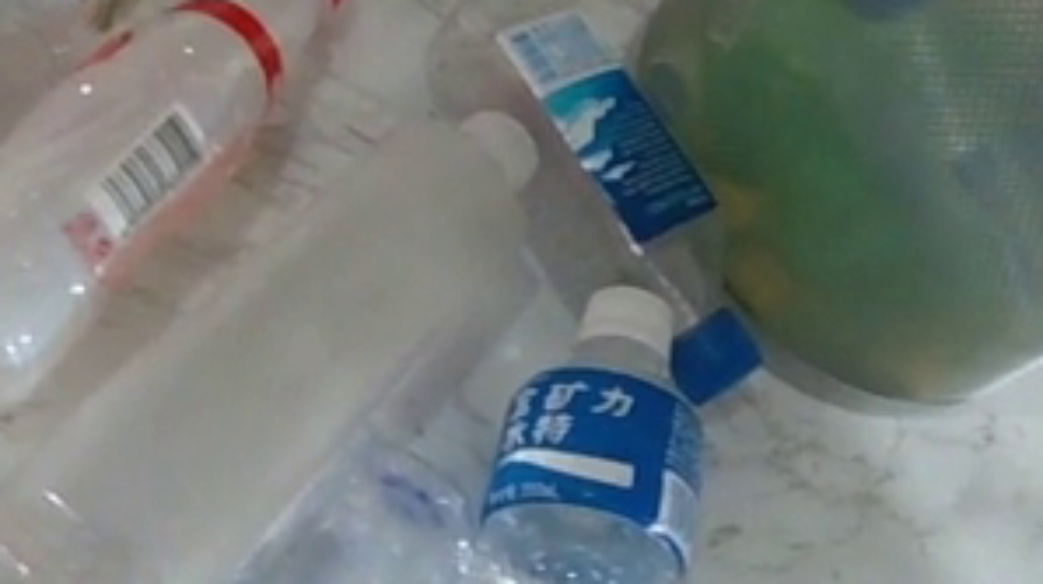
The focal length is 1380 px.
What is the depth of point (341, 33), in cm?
50.4
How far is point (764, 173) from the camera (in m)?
0.479
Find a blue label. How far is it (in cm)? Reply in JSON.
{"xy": [589, 438], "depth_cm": 40.1}
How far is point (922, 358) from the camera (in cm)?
49.0
